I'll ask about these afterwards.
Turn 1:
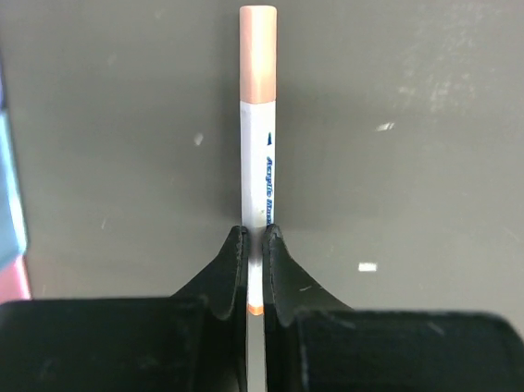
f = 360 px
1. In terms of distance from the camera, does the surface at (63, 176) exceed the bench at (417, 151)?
Yes
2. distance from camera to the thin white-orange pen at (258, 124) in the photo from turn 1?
12.2 centimeters
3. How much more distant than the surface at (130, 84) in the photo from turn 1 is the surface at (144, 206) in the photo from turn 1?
2.3 centimeters
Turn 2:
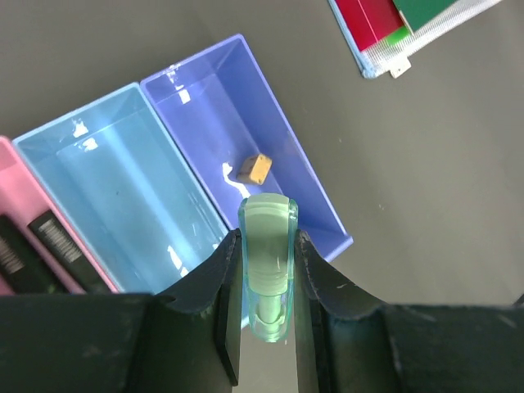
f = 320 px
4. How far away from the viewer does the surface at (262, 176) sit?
25.4 centimeters
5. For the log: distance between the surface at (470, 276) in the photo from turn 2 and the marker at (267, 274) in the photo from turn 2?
36.8 centimeters
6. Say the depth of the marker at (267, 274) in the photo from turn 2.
14.3 centimeters
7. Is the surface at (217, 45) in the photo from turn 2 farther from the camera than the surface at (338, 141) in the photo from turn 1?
Yes
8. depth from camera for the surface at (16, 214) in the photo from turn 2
22.3 centimeters
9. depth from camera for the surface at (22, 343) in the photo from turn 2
3.1 centimeters
